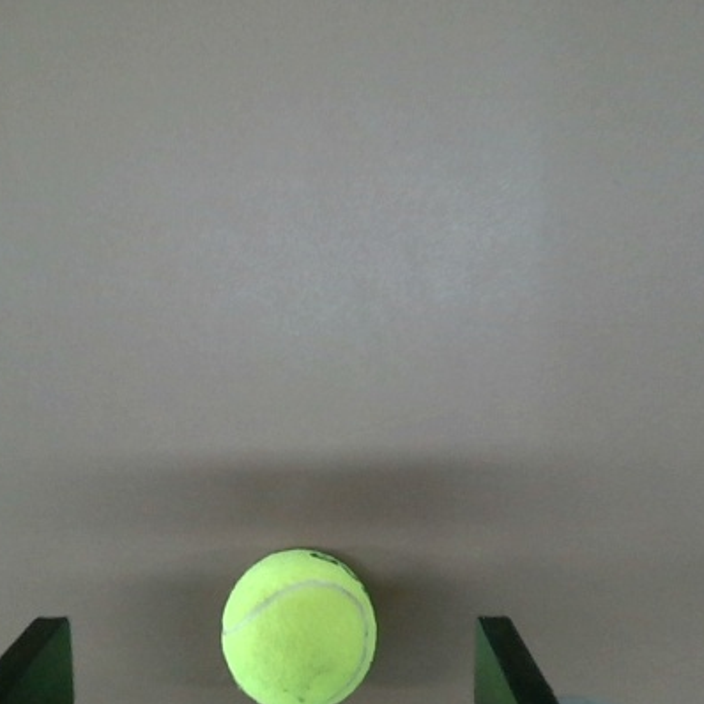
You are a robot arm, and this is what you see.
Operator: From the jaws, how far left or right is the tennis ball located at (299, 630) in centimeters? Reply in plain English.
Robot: Approximately 0.3 cm to the right.
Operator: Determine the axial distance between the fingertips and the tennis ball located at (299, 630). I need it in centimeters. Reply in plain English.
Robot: Roughly 10.4 cm.
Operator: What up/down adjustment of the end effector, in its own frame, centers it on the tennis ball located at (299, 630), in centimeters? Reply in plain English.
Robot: It's 5.0 cm down in the gripper's frame.
